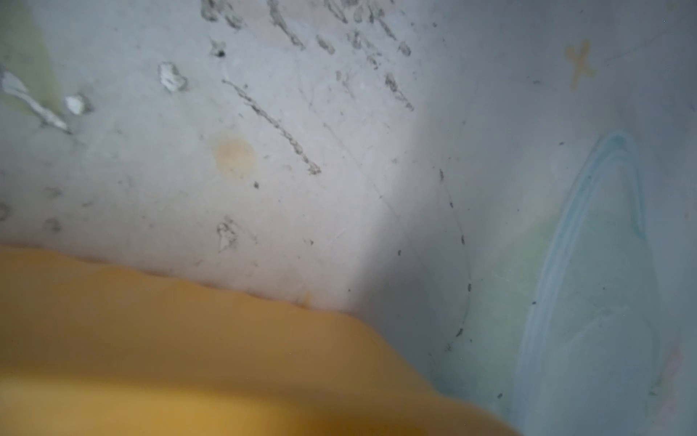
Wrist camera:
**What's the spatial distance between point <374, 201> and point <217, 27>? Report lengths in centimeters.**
7.9

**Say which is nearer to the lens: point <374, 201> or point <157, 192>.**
point <157, 192>

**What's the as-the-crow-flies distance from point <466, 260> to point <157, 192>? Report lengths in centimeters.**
13.2

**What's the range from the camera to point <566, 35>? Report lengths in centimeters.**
13.0

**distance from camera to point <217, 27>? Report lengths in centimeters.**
8.1

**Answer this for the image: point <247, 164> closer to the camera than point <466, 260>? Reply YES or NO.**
YES

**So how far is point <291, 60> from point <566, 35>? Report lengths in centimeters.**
14.8

